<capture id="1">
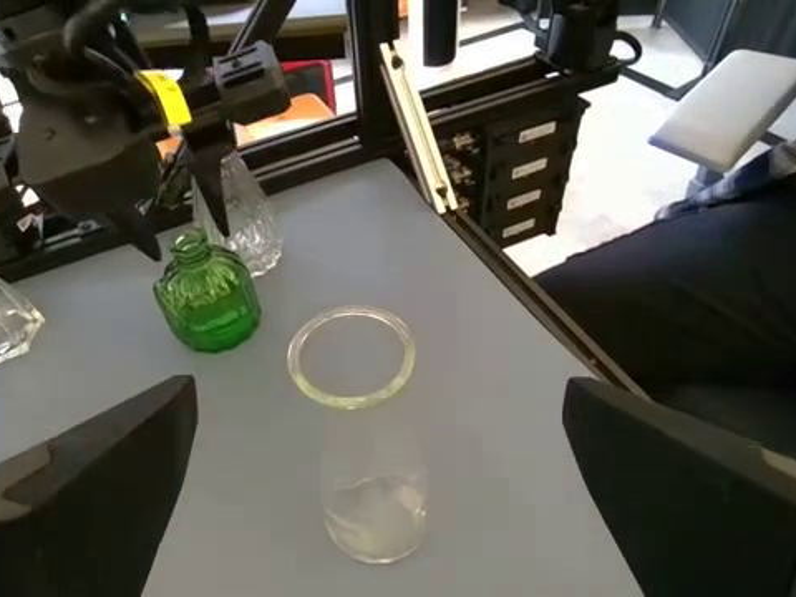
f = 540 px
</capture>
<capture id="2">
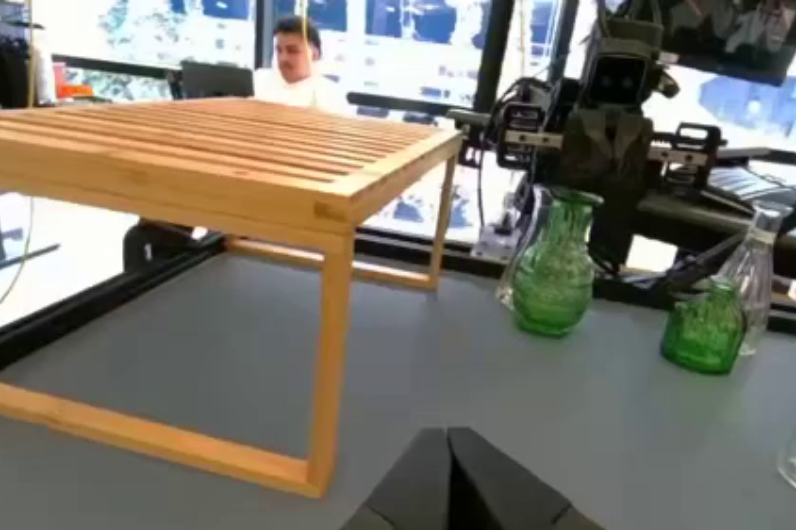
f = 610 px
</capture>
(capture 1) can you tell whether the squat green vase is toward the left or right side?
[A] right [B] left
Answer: B
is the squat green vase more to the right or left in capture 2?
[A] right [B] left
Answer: A
